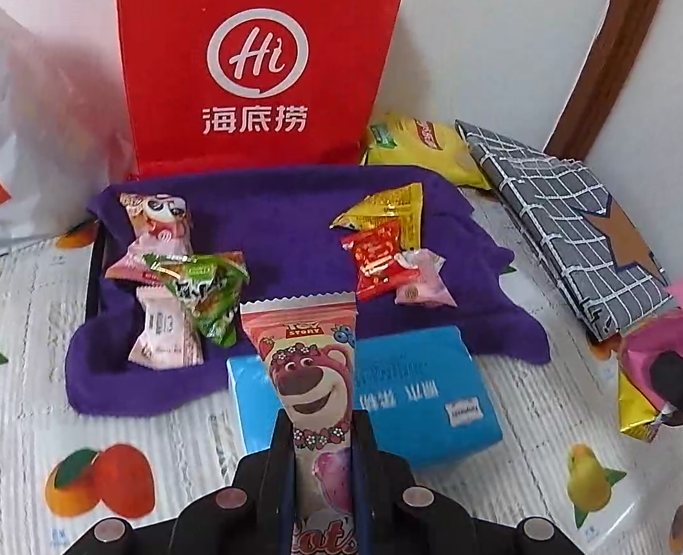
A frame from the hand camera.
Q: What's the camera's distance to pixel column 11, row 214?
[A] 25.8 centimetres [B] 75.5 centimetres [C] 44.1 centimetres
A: A
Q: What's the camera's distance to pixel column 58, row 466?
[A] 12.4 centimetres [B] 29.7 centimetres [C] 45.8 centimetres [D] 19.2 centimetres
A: D
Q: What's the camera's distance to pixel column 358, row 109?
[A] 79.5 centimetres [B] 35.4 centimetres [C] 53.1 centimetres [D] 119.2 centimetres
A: B
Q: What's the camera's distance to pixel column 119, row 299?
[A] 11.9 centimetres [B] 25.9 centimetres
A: B
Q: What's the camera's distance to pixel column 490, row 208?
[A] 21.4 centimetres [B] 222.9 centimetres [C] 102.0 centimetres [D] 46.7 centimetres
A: D
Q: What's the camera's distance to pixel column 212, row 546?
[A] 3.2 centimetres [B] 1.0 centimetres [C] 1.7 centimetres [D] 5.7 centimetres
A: D
